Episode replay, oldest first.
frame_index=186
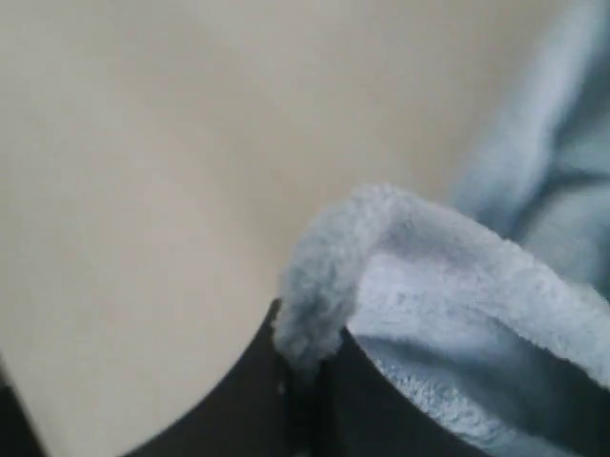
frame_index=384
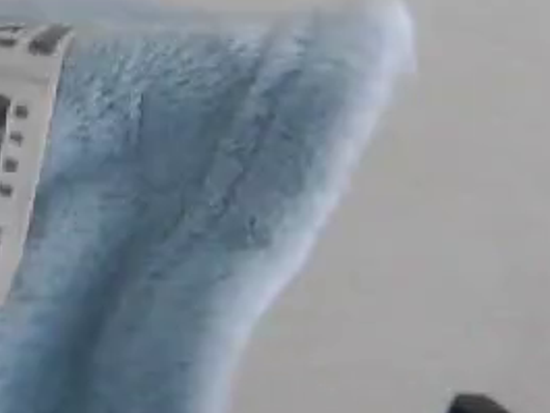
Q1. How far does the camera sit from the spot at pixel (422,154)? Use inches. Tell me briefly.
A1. About 9.7 in from the camera.

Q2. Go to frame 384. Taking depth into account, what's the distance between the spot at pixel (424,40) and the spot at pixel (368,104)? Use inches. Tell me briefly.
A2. It's about 1.2 in.

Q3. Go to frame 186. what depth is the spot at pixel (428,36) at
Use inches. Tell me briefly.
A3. Estimated at 11.2 in.

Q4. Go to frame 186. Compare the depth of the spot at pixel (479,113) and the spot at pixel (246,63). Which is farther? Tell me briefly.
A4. The spot at pixel (246,63) is deeper.

